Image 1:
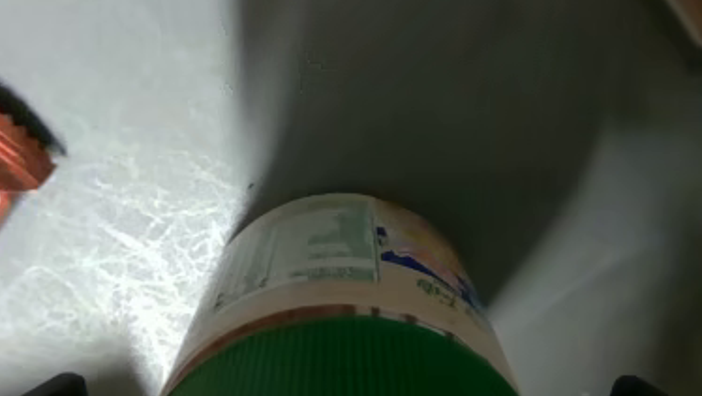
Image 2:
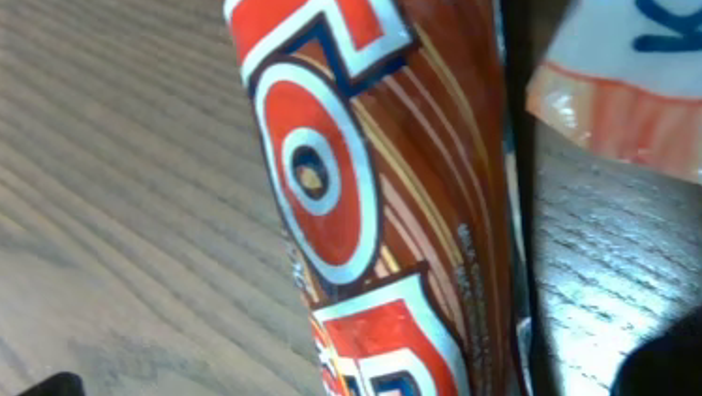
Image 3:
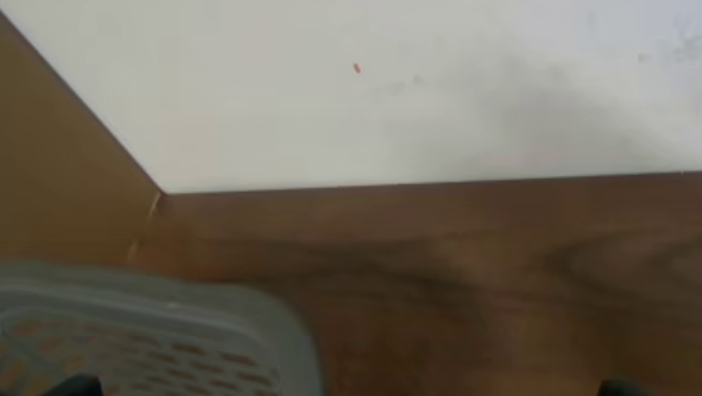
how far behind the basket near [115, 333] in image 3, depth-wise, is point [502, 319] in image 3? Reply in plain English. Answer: The gap is 18.6 cm.
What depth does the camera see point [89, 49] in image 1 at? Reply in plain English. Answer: Around 13.5 cm.
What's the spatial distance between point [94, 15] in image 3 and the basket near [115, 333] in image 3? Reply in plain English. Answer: Straight line: 36.4 cm.
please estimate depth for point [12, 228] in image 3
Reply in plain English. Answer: Roughly 62.2 cm.
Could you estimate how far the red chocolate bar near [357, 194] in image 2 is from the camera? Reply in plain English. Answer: The red chocolate bar near [357, 194] in image 2 sits about 7.3 cm away.
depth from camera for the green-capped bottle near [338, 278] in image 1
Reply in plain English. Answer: 10.0 cm, roughly.
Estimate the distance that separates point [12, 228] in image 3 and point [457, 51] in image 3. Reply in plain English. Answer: Estimated: 47.8 cm.
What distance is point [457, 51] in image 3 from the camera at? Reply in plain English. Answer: Its depth is about 53.4 cm.
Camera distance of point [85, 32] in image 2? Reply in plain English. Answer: 13.9 cm.
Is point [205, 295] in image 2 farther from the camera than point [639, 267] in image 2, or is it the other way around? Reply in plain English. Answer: Point [205, 295] in image 2 is farther.
